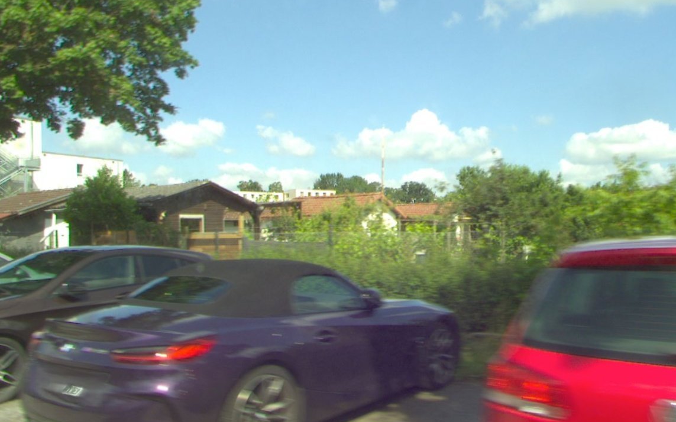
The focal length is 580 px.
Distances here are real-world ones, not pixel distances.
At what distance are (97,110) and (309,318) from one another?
783cm

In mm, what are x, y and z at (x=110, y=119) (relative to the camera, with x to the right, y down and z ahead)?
(-4120, -1587, 10979)

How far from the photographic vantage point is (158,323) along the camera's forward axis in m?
3.84

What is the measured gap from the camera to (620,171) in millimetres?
11270

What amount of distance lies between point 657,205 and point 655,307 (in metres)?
8.33

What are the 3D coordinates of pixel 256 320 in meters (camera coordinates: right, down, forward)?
(-0.56, 0.73, 4.02)

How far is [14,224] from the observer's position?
21.1 metres

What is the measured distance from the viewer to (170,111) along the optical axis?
1239 centimetres

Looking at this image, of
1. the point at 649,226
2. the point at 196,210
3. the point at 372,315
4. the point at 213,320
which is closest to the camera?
the point at 213,320

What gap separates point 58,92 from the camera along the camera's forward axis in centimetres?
1207

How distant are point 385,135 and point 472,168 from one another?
18.7 meters

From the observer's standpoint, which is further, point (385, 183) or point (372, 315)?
point (385, 183)

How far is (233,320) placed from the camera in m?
3.93

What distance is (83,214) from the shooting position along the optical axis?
16.2 m

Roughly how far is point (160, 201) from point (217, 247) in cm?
444

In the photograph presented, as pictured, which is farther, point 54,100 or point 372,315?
point 54,100

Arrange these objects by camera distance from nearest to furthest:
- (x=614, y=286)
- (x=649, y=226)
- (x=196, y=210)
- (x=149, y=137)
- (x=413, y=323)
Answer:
(x=614, y=286)
(x=413, y=323)
(x=649, y=226)
(x=149, y=137)
(x=196, y=210)

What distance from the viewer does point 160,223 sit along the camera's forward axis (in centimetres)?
1724

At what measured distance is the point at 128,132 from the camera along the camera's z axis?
452 inches

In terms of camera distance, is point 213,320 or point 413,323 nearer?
point 213,320

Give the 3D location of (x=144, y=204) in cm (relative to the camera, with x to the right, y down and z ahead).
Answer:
(-544, -15, 1679)

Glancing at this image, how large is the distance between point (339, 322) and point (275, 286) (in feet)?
1.87

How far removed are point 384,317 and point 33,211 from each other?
19.7m
